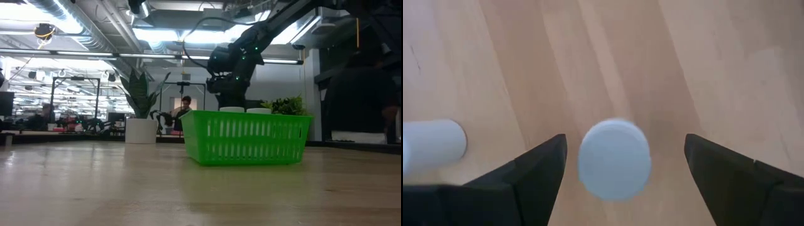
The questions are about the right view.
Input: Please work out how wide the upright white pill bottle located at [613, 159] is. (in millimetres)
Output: 35 millimetres.
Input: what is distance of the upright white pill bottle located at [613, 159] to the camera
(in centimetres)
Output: 9.4 centimetres.
